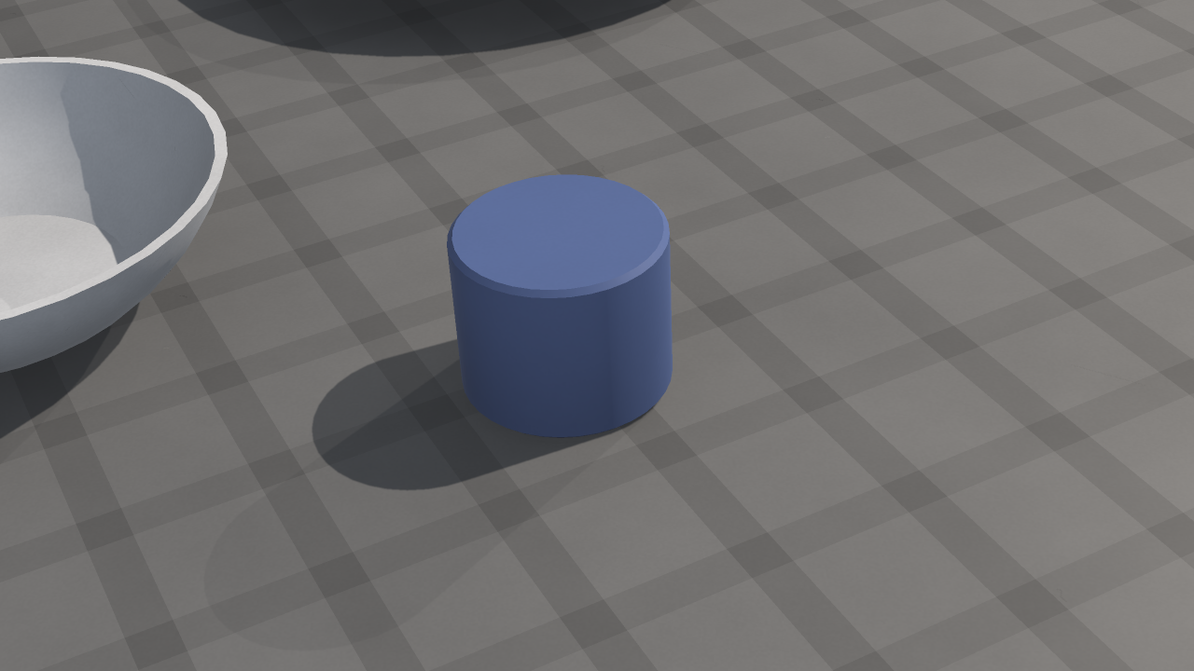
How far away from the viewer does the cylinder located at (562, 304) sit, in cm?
36.3 cm
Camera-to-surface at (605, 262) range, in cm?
37.0 cm
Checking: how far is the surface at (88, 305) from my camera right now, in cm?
38.4 cm
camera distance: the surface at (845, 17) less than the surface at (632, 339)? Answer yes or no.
No
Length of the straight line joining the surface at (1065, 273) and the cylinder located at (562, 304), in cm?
14.0 cm
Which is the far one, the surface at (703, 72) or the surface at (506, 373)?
The surface at (703, 72)
